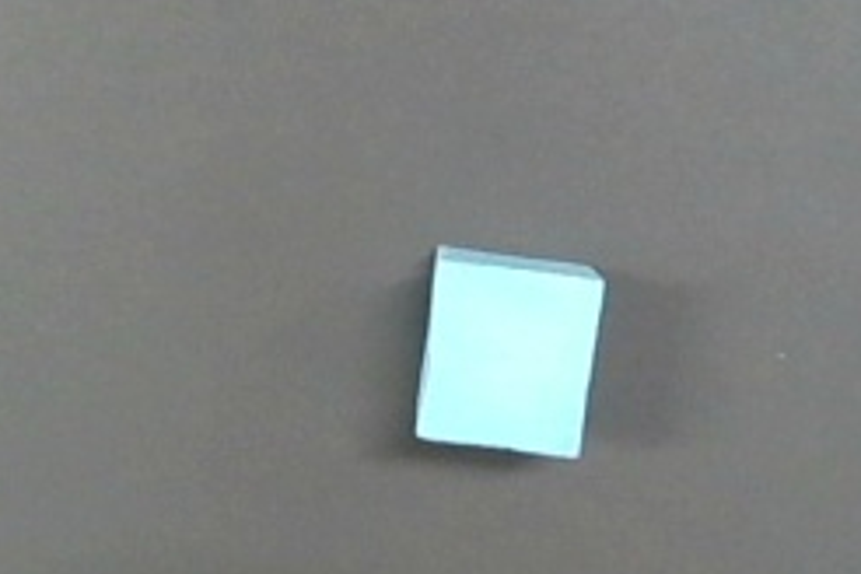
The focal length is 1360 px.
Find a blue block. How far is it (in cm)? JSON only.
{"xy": [512, 320], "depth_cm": 48.8}
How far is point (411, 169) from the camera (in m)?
0.518
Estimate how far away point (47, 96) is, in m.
0.519
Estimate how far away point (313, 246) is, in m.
0.522
